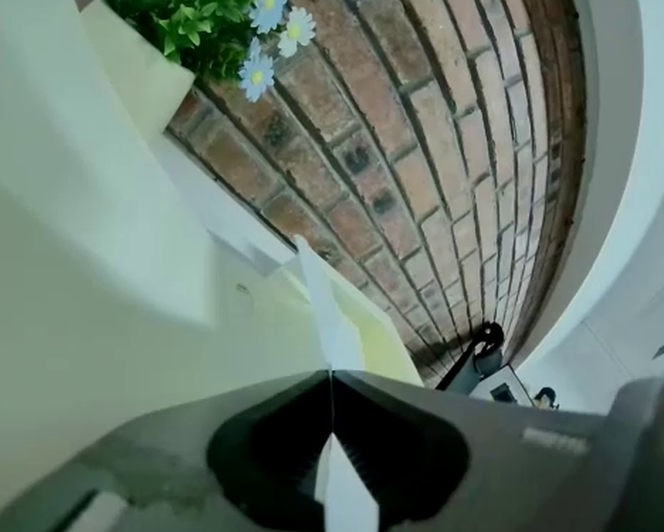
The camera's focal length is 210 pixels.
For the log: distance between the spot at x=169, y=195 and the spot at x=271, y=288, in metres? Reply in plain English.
Straight-line distance, the spot at x=169, y=195 to the spot at x=271, y=288: 0.124 metres.
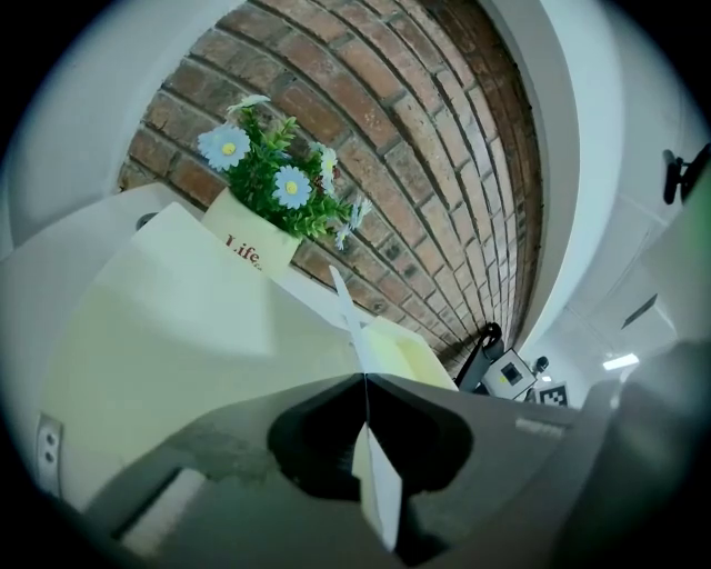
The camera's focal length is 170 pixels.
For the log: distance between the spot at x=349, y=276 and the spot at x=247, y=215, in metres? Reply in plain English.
Straight-line distance, the spot at x=349, y=276 to the spot at x=247, y=215: 0.231 metres.
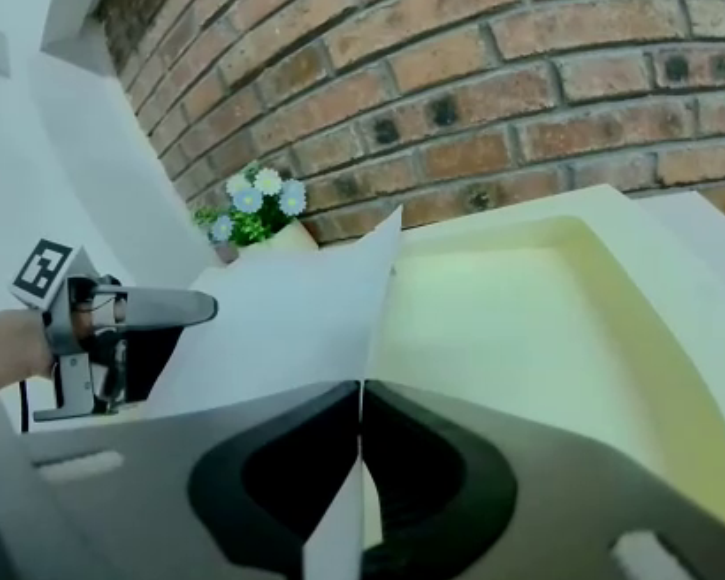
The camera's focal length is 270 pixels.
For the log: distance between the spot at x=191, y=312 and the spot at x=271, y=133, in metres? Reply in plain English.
Straight-line distance, the spot at x=191, y=312 to the spot at x=271, y=133: 0.295 metres.
